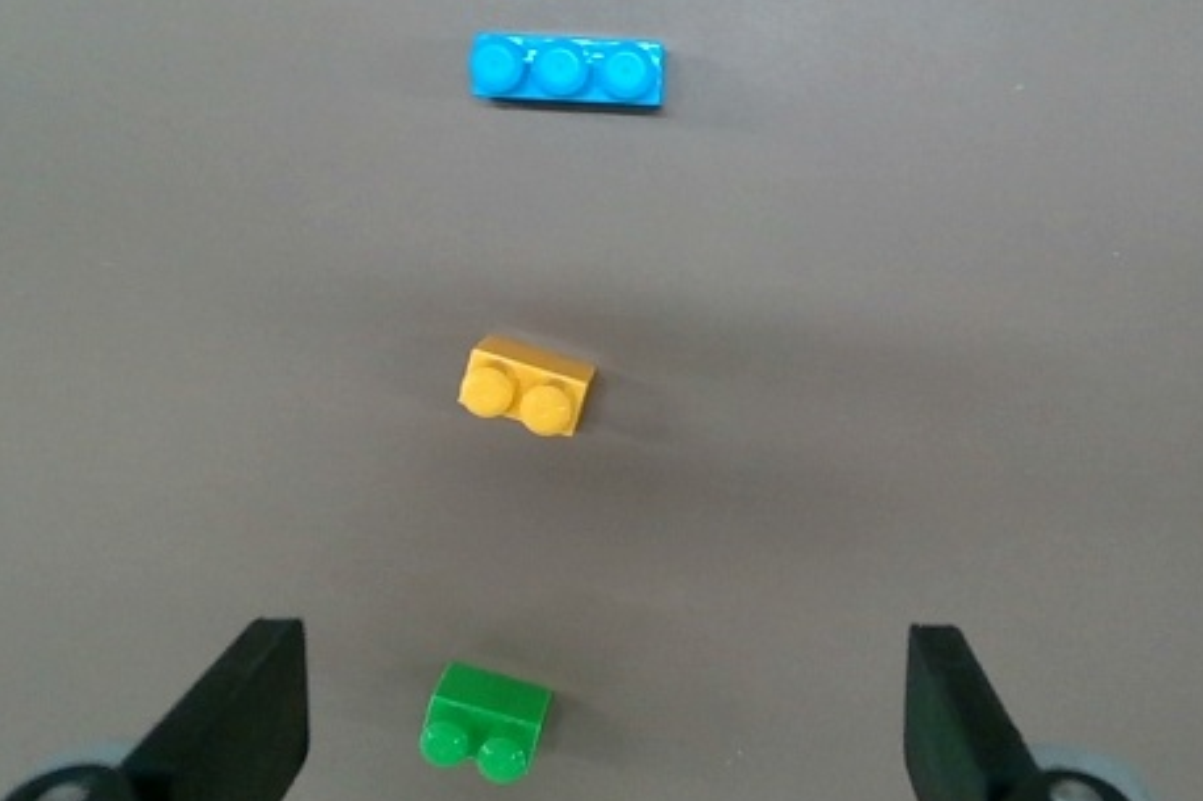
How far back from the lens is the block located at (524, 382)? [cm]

roughly 52.6 cm

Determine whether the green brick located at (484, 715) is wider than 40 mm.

yep

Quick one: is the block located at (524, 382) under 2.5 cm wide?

nope

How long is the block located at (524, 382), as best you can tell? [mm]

roughly 61 mm

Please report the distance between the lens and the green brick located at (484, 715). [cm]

roughly 55.5 cm

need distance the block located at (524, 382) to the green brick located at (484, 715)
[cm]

roughly 19.1 cm

